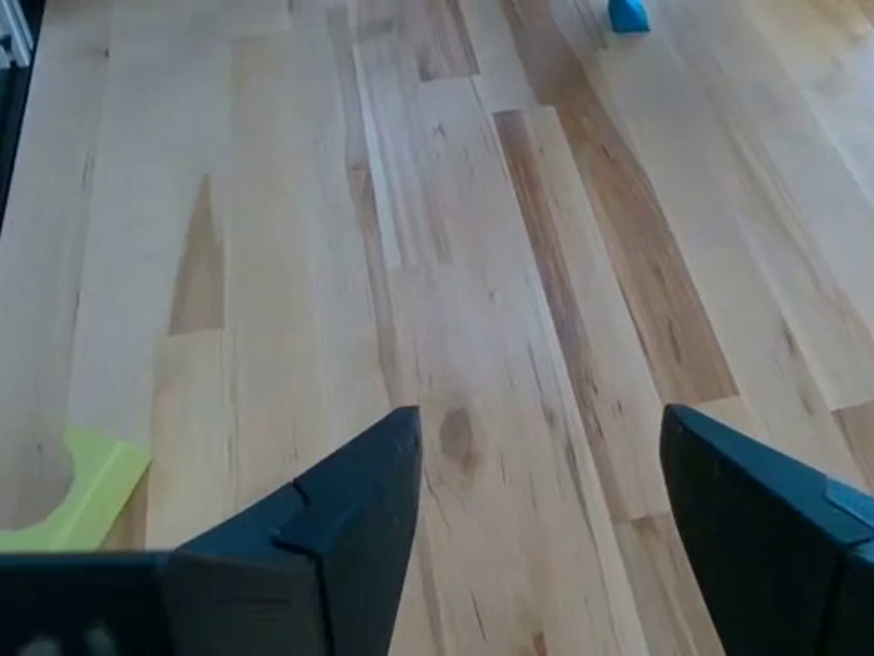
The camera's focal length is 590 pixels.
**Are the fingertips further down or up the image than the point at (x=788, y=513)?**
Up.

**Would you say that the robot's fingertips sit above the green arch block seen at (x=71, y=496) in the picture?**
Yes.

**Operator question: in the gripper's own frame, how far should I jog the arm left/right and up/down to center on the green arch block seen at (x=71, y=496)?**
0.199 metres to the left / 0.106 metres down.

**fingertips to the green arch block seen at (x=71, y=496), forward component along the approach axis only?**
0.123 metres.

